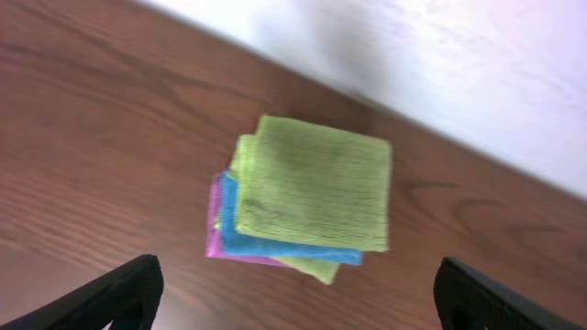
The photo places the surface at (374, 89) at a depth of 0.479 m.
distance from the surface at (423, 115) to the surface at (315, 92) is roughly 0.187 m
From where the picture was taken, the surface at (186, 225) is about 0.381 m away.
